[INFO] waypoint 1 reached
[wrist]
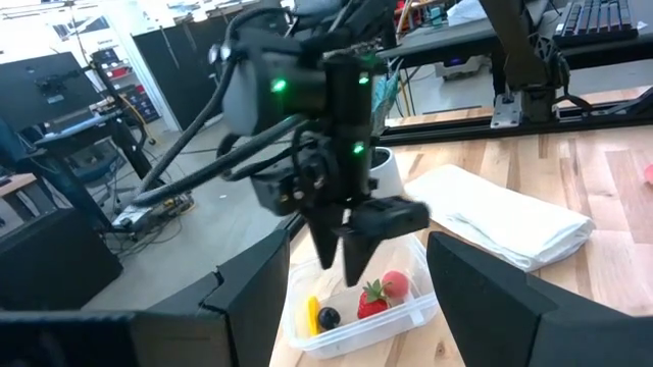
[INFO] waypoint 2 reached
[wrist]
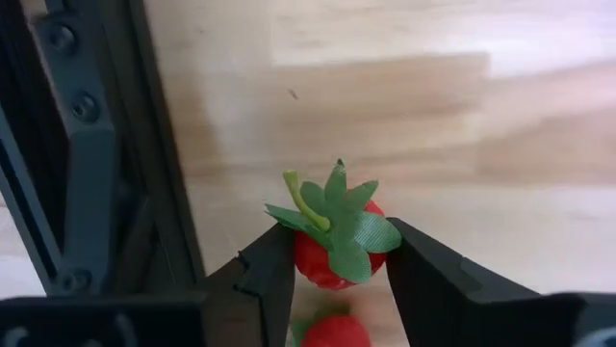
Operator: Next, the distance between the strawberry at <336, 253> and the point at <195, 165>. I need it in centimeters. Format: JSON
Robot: {"result_cm": 8}
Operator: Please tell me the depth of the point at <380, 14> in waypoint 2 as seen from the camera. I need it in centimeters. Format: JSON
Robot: {"result_cm": 10}
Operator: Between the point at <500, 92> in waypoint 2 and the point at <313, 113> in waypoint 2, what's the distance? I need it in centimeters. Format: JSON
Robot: {"result_cm": 6}
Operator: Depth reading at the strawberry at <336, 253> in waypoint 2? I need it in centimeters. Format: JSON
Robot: {"result_cm": 9}
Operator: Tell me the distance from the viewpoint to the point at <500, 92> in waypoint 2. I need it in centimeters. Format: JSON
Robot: {"result_cm": 10}
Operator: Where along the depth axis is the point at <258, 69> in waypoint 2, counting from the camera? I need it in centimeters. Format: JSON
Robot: {"result_cm": 11}
